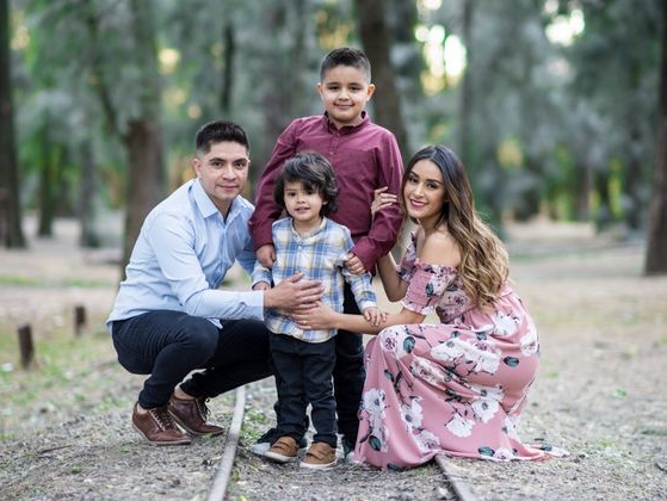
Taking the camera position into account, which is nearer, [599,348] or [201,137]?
[201,137]

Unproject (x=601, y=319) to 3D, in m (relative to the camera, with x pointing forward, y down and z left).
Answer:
(13.18, 0.95, -3.71)

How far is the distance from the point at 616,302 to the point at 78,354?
792 centimetres

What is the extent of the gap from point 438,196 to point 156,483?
2.23 m

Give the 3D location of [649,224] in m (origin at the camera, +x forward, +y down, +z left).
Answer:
(17.01, -0.46, -5.64)

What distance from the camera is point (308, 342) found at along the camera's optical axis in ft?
17.6

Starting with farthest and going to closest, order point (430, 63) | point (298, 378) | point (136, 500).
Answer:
1. point (430, 63)
2. point (298, 378)
3. point (136, 500)

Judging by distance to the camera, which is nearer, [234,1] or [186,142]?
[234,1]

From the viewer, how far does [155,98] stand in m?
13.7

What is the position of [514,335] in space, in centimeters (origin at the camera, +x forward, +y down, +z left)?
(559, 50, -106)

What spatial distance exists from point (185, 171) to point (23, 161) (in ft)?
37.4

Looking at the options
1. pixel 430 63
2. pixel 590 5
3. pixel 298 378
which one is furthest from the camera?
pixel 430 63

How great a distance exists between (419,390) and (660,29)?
15.5 metres

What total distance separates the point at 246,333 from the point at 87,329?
7665mm

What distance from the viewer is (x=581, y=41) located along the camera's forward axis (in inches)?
855

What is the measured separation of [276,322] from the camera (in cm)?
542

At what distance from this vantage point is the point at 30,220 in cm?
4962

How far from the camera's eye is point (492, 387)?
557 cm

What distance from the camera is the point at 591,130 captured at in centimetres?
3618

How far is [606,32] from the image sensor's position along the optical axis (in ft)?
68.2

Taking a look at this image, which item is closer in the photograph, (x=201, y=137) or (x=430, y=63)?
(x=201, y=137)

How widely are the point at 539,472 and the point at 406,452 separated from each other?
750mm

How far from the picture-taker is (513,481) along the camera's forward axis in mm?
5075
